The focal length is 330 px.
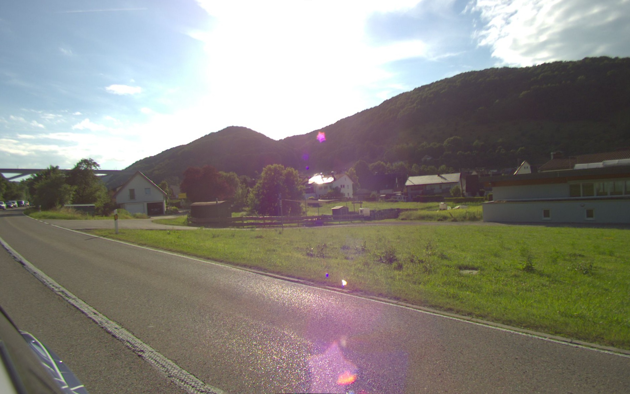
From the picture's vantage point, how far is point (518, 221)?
32.4 m

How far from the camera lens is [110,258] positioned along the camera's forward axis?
27.7ft

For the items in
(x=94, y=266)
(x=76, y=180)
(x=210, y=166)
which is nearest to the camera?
(x=94, y=266)

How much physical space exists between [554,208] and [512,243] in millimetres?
20323

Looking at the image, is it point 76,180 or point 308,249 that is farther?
point 76,180

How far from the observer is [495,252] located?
37.0ft

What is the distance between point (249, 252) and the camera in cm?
1181

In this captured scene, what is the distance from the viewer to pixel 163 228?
22.7 meters

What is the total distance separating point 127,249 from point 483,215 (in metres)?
43.1

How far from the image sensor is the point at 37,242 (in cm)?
1245

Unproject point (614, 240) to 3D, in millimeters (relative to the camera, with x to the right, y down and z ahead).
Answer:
(14696, 2109, 15833)

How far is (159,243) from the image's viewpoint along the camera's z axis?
11.3m

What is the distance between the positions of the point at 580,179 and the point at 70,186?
199ft

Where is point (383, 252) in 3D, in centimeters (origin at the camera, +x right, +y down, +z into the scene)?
(244, 182, 1084)

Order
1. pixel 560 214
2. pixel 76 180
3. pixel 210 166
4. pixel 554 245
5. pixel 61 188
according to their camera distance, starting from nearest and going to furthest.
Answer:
pixel 554 245
pixel 560 214
pixel 61 188
pixel 76 180
pixel 210 166

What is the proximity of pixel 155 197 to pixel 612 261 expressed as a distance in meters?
68.1

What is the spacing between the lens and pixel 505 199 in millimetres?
35603

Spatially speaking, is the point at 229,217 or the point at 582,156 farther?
the point at 582,156

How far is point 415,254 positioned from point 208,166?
217 feet

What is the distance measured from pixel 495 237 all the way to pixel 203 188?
5899 cm

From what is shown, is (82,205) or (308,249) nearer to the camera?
(308,249)

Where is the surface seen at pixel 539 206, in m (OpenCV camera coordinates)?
(21.81, 1.00, 31.17)

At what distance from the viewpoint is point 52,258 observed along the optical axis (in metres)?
8.75
